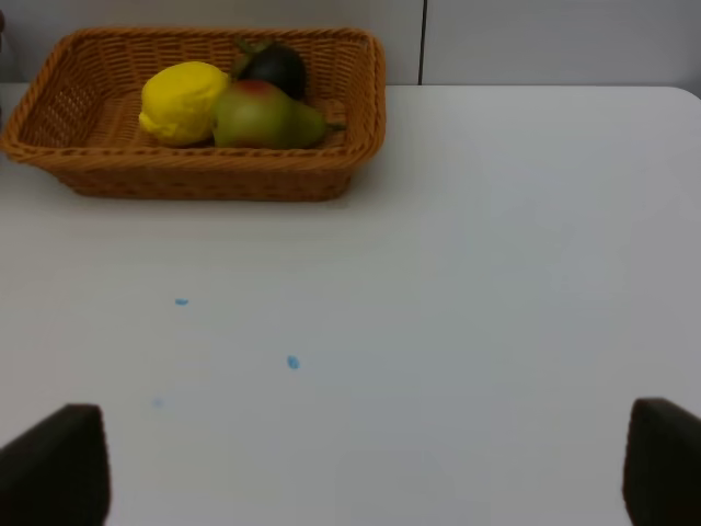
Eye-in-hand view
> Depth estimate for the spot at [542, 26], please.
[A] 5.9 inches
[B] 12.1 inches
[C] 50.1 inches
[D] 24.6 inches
D
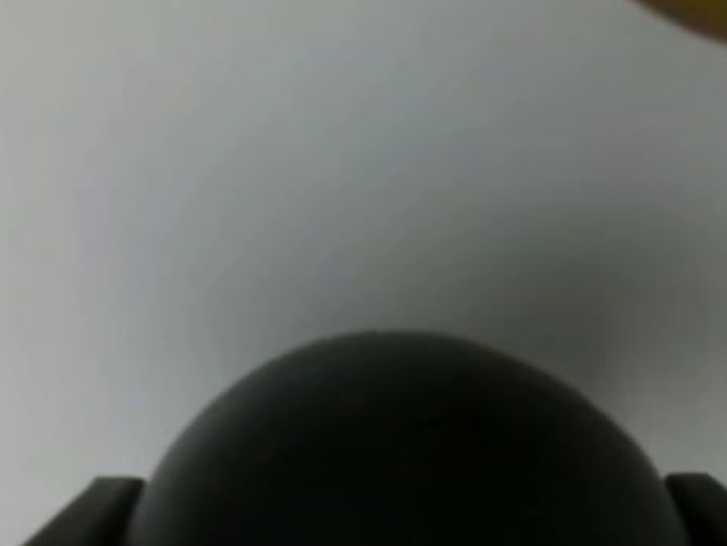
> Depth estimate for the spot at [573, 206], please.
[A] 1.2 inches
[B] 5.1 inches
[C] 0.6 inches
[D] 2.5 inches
B
